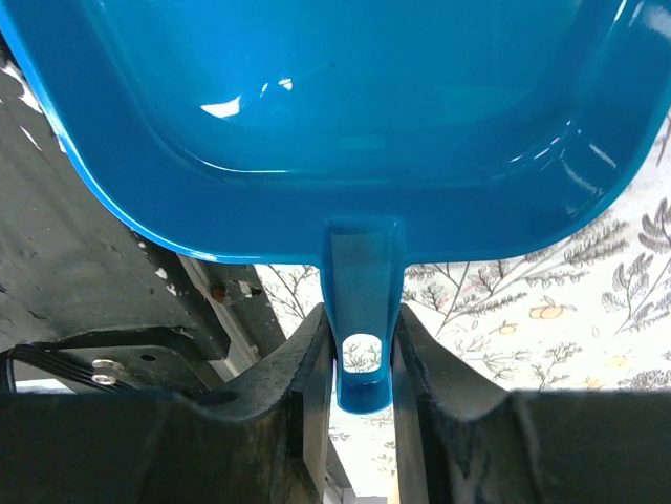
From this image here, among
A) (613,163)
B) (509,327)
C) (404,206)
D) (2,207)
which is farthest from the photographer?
(509,327)

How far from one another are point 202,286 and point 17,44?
0.410ft

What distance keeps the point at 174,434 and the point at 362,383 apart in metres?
0.10

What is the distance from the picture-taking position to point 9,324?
193 mm

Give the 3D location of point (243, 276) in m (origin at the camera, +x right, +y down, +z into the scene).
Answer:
(-0.038, 0.010, 0.195)

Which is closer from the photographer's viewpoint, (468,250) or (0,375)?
(468,250)

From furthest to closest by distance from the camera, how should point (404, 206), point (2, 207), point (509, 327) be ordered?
point (509, 327) → point (2, 207) → point (404, 206)

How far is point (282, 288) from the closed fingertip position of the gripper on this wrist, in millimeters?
41

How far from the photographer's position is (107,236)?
15.5cm

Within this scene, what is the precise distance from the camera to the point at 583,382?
234 mm

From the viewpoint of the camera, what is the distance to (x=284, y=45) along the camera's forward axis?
0.336 feet

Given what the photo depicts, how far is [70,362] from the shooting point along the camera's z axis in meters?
0.21

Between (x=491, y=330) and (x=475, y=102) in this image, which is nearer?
(x=475, y=102)

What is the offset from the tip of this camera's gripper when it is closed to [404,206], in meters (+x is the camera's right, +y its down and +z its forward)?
(0.009, -0.032, -0.034)

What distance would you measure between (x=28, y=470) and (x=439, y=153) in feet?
0.34

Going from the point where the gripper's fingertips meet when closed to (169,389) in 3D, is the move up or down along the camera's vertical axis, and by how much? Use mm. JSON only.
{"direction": "down", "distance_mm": 48}

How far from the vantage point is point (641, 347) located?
0.20 m

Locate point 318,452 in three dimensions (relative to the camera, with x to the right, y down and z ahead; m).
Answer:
(-0.004, 0.049, 0.111)

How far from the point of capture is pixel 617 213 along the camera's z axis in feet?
0.46

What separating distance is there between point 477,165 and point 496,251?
1.07 inches

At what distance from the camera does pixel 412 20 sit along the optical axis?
0.10 m

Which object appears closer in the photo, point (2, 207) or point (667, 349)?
point (2, 207)

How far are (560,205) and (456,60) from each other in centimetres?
4.1

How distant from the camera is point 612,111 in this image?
9.2cm

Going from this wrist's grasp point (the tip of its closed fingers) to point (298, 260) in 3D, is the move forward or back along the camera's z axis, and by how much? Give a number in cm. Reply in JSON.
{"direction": "back", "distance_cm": 4.2}

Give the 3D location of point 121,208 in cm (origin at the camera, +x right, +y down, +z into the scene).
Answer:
(-4.6, -0.9, 10.0)

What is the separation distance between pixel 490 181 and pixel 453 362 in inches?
1.97
